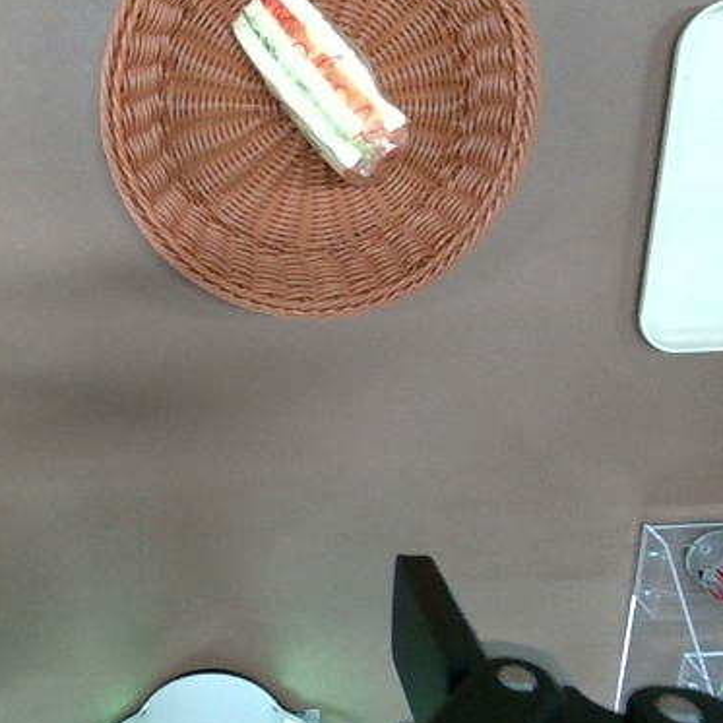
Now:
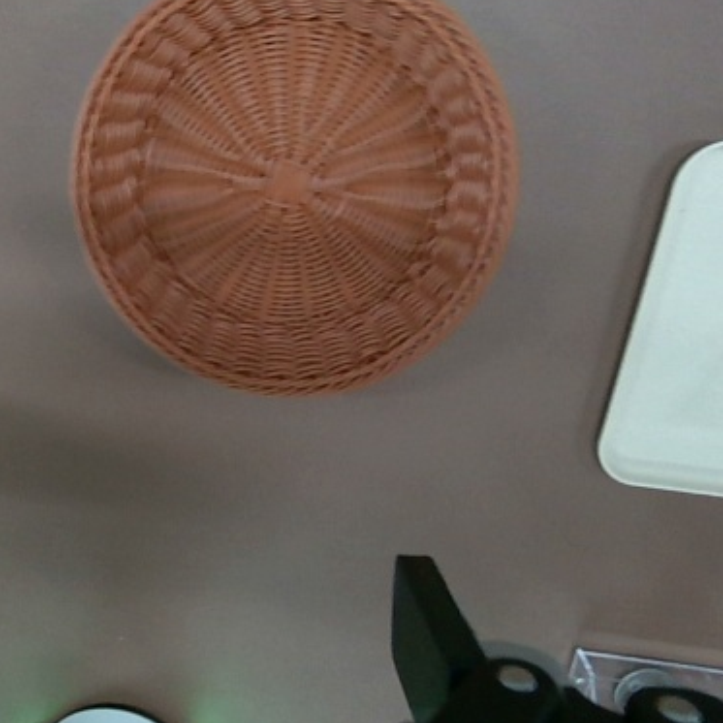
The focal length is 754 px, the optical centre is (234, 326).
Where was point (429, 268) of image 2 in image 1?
[460, 168]
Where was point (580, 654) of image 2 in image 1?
[648, 528]
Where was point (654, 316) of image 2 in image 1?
[675, 184]
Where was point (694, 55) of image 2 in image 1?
out of view
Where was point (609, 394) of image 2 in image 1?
[643, 268]
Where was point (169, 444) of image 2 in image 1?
[225, 392]
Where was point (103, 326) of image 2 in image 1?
[144, 282]
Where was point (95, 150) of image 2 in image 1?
[123, 95]
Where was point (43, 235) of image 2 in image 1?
[71, 199]
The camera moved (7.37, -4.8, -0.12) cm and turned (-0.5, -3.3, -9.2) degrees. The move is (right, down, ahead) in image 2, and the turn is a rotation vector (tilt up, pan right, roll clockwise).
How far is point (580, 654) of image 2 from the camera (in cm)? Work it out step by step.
Match in image 1: (648, 528)
Lens distortion: small
Without the rotation = (648, 528) rotated by (0.5, 3.3, 9.2) degrees = (666, 596)
Disparity in x = 666 - 580 = 86 px
Pixels from centre = 666 - 234 = 432 px
Depth = (focal length * move right - pixels from centre * move ahead) / disparity = (754 * 7.37 - 432 * (-0.12)) / 86 = (5556.98 - (-51.84)) / 86 = 5608.82 / 86 = 65.2 cm
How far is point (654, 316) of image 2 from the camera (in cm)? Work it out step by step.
Match in image 1: (675, 184)
Lens distortion: small
Without the rotation = (675, 184) rotated by (0.5, 3.3, 9.2) degrees = (754, 251)
Disparity in x = 754 - 654 = 100 px
Pixels from centre = 754 - 234 = 520 px
Depth = (focal length * move right - pixels from centre * move ahead) / disparity = (754 * 7.37 - 520 * (-0.12)) / 100 = (5556.98 - (-62.4)) / 100 = 5619.38 / 100 = 56.2 cm
